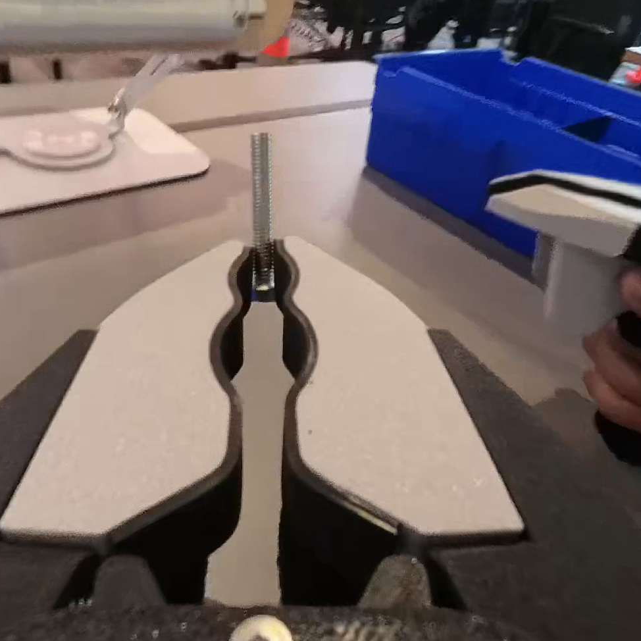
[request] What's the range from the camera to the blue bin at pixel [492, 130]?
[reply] Approximately 419mm
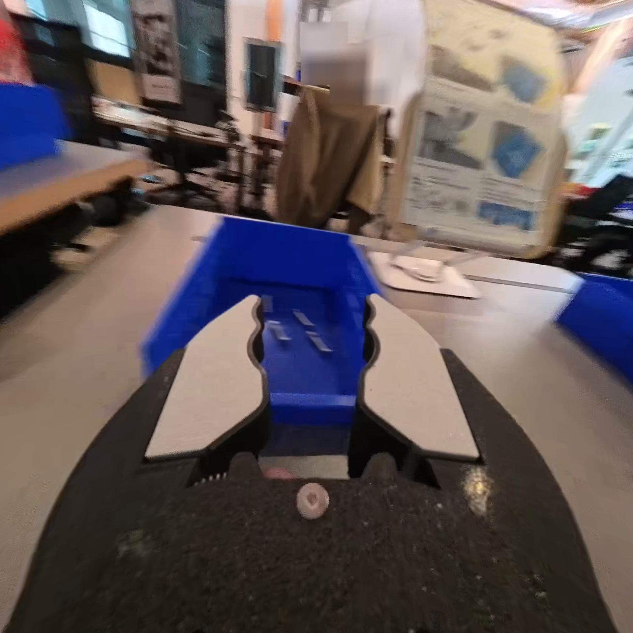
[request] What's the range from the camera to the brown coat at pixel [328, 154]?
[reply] Approximately 1551mm
